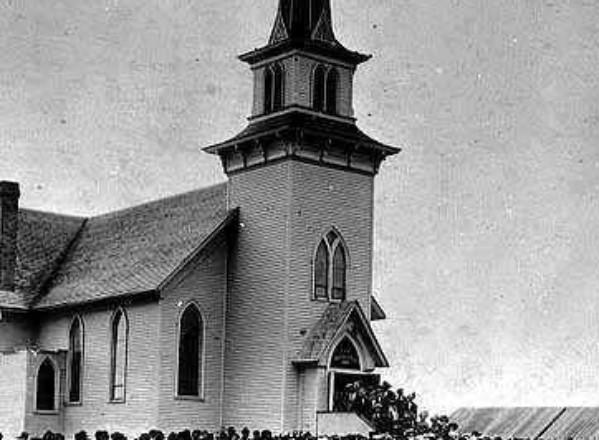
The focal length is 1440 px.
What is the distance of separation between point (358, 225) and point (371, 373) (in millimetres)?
4280

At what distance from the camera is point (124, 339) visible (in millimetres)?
41055

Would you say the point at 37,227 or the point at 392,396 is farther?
the point at 37,227

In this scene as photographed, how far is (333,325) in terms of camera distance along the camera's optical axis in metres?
38.5

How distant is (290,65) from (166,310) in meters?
7.66

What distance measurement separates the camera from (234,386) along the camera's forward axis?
40316mm

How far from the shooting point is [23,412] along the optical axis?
1701 inches

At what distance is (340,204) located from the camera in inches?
1584

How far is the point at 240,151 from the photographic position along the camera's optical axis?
41.0m

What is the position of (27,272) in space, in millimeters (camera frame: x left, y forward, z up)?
(8693, 46348, -1660)

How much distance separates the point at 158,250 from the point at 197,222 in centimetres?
149

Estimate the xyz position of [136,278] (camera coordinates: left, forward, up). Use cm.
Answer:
(458, 4079, -165)

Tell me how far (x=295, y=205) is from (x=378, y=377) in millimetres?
5124

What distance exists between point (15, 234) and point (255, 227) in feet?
33.3

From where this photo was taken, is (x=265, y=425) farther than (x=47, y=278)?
No

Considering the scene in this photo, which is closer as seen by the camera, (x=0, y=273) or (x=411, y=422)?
(x=411, y=422)

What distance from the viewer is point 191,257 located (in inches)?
1565

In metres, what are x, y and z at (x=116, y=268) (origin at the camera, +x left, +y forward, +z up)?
(5.44, 43.17, -1.45)

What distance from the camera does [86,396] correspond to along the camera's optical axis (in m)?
42.5

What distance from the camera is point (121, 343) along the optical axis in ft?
135

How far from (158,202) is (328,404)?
11.8 meters
